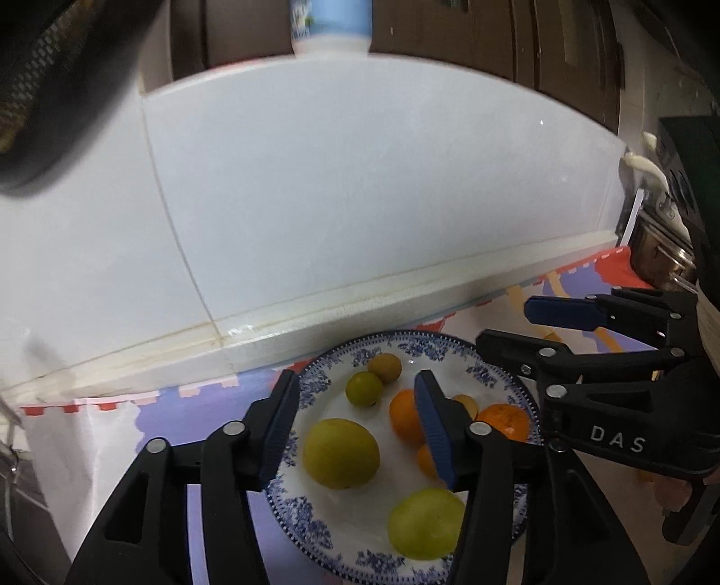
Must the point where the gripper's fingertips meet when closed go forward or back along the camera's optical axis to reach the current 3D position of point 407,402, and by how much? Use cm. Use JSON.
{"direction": "forward", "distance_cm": 4.7}

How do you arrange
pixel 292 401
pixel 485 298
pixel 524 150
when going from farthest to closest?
pixel 485 298 > pixel 524 150 > pixel 292 401

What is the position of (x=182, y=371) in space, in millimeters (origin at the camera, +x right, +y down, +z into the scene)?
(-158, 59, 211)

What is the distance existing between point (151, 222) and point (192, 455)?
15.6cm

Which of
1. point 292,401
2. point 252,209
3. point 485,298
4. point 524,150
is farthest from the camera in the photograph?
point 485,298

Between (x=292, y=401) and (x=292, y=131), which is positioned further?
(x=292, y=131)

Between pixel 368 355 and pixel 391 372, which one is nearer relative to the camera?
pixel 391 372

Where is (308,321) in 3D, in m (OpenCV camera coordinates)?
(-0.041, 0.013, 0.234)

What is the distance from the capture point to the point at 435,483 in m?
0.160

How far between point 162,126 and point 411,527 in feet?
0.885

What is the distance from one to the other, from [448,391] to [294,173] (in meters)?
0.206

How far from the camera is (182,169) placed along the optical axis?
0.436ft

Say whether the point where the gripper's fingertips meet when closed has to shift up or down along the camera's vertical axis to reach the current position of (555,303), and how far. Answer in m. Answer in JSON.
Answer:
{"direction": "up", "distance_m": 0.036}

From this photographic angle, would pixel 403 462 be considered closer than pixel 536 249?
Yes

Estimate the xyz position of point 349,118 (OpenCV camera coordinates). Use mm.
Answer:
(-5, -122, 151)

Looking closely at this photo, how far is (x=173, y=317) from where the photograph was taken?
0.637ft

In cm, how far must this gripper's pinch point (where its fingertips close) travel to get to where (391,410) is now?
6.6

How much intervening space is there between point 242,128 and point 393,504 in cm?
26.1

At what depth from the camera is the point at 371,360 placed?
22.8 cm

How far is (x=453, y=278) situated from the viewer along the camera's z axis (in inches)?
10.56

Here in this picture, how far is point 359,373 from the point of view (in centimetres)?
21.4

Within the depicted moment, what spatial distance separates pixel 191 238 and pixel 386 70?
0.176 metres

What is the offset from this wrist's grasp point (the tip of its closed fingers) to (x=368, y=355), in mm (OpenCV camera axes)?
(11, 10, 114)

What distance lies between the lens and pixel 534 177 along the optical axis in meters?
0.230

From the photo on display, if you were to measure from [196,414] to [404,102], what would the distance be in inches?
11.77

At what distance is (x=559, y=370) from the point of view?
0.084 metres

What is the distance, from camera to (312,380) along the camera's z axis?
0.740 feet
